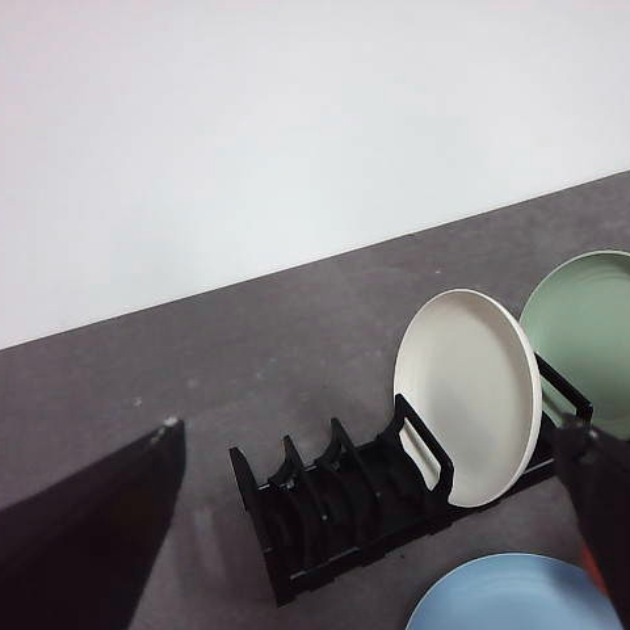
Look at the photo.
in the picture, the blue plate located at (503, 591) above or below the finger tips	below
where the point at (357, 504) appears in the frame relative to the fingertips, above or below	below
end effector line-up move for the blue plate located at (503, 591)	0.109m to the right, 0.316m down
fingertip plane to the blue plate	0.270m
